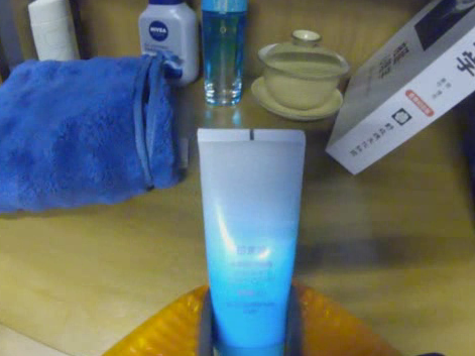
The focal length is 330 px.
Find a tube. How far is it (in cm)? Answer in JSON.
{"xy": [249, 159], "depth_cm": 10.3}
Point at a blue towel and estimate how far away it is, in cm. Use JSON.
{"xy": [66, 144], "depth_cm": 17.5}
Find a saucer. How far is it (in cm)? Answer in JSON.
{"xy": [330, 106], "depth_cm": 28.9}
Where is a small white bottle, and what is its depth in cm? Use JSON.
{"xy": [168, 20], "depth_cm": 28.3}
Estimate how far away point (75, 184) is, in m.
0.184
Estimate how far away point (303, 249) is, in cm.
19.4
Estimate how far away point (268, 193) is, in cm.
10.5
